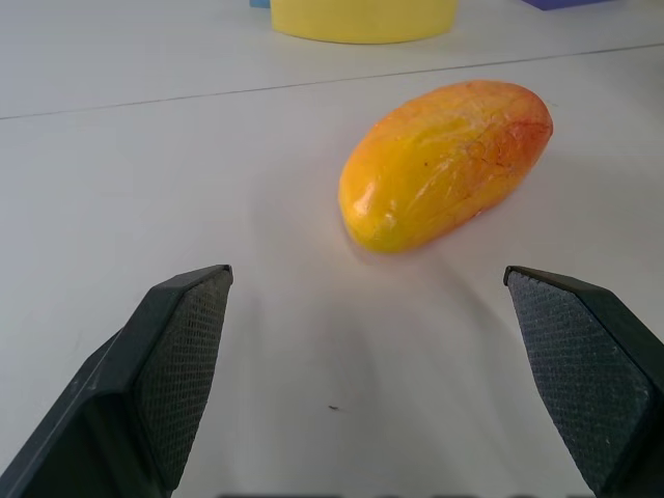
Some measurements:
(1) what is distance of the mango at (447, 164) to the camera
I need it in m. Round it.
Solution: The camera is 0.13 m from the mango at (447, 164).
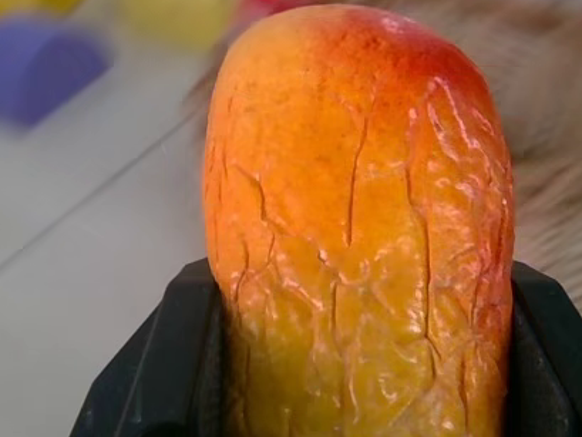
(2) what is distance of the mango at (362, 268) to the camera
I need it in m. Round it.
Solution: The camera is 0.07 m from the mango at (362, 268).
